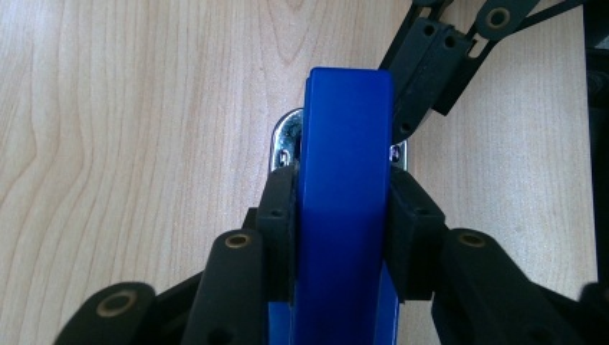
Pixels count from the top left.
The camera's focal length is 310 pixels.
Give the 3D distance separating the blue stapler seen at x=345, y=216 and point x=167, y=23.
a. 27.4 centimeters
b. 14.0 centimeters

b.

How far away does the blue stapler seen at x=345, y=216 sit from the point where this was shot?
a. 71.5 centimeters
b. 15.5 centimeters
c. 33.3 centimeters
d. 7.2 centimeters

d.

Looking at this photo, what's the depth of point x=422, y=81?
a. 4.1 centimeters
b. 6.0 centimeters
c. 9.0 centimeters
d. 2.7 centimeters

c.

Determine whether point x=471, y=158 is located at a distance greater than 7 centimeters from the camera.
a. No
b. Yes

b.

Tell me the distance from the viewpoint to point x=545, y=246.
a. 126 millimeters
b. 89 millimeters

a.

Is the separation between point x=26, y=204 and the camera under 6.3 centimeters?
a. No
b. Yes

a.

